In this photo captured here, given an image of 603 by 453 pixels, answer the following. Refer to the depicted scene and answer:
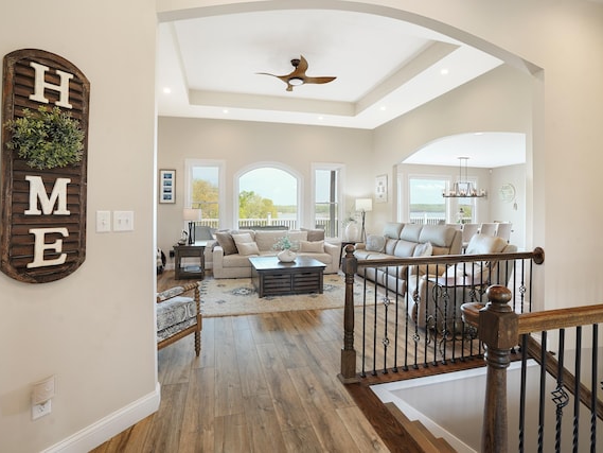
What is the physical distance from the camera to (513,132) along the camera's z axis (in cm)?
421

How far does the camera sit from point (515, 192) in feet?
34.8

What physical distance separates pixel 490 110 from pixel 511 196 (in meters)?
7.58

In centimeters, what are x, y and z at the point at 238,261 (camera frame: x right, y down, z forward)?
(-115, 65, 611)

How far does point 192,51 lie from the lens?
474 cm

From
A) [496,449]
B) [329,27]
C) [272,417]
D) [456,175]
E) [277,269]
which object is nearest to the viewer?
[496,449]

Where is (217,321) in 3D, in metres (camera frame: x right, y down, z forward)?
(-0.96, 1.09, 3.79)

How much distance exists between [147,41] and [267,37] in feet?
8.90

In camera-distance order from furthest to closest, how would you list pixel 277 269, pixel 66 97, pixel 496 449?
1. pixel 277 269
2. pixel 66 97
3. pixel 496 449

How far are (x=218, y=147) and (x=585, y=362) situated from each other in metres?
6.84

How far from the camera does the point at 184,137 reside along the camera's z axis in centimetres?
710

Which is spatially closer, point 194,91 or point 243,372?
point 243,372

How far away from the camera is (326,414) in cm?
208

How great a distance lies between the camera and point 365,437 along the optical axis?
6.18 ft

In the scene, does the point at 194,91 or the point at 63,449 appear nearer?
the point at 63,449

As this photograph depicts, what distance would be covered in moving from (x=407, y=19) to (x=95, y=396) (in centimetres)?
325

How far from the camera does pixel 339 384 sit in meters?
2.42

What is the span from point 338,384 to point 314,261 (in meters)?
3.05

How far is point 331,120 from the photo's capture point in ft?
23.8

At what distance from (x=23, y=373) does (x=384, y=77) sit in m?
5.86

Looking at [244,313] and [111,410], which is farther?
[244,313]

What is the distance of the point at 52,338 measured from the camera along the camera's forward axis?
5.48ft

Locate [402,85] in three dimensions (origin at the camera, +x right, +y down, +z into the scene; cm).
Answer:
(161, -225, 525)
